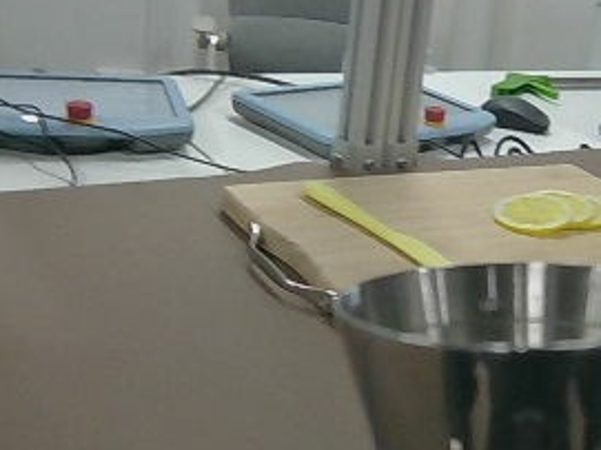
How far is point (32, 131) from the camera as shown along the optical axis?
952mm

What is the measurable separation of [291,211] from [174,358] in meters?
0.163

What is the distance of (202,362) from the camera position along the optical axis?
520 mm

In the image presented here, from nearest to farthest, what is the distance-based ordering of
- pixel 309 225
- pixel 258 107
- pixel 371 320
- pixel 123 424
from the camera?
pixel 371 320
pixel 123 424
pixel 309 225
pixel 258 107

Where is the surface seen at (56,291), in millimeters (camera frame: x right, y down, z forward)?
(-125, 34, 563)

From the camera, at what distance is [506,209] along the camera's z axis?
726 mm

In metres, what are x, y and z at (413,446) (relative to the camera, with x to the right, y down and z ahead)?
(0.021, 0.041, 0.195)

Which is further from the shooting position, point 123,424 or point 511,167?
point 511,167

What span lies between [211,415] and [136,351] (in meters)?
0.062

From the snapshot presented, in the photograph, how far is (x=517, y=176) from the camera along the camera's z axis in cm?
80.5

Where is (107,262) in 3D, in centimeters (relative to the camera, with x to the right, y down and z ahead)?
(-10.6, 2.0, 60.2)

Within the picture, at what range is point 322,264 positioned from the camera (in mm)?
590

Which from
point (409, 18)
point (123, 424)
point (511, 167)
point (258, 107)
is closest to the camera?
point (123, 424)

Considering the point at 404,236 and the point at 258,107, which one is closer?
the point at 404,236

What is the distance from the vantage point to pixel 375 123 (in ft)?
2.546

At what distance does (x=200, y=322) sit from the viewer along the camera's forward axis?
553 millimetres

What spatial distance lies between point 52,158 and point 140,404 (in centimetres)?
51.2

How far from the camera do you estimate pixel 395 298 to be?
0.223 metres

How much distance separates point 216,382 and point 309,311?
89 mm

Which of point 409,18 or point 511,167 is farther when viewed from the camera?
point 511,167

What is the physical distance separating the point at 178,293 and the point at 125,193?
13.7 cm

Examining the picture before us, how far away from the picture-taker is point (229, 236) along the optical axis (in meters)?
0.653

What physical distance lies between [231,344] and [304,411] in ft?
0.215
